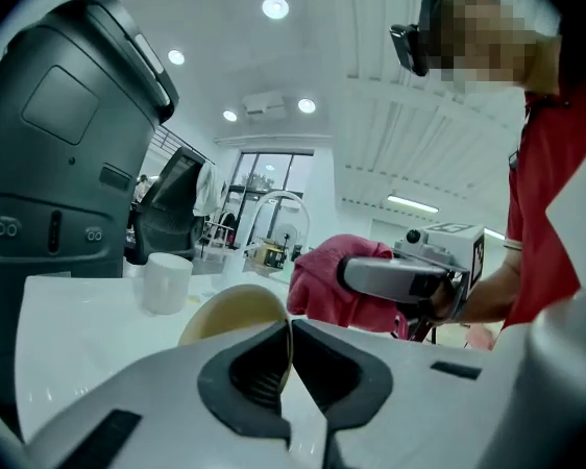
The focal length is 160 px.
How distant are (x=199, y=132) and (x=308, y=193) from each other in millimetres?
4558

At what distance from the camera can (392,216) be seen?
391.9cm

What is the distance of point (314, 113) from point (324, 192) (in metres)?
2.23

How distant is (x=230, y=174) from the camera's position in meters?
5.64

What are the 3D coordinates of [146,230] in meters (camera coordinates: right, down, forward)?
(-0.703, -0.026, 0.587)

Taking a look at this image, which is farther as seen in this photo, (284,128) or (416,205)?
(284,128)

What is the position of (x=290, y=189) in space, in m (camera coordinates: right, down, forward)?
(-0.080, -1.512, 5.146)

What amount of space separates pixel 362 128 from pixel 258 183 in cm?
420.8

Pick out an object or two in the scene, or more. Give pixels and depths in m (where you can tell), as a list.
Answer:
- white cup (166,284): 0.203 m
- big dark grey machine (44,166)

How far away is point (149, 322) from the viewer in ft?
0.56

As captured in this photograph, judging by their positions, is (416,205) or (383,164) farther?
(416,205)

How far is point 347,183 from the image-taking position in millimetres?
3439

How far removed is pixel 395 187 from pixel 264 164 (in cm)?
446.3

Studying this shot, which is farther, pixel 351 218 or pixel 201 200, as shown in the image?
pixel 351 218

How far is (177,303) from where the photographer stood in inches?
8.97

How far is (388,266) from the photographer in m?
0.11

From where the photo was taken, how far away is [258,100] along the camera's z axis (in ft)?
11.87

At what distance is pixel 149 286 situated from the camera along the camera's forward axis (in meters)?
0.20
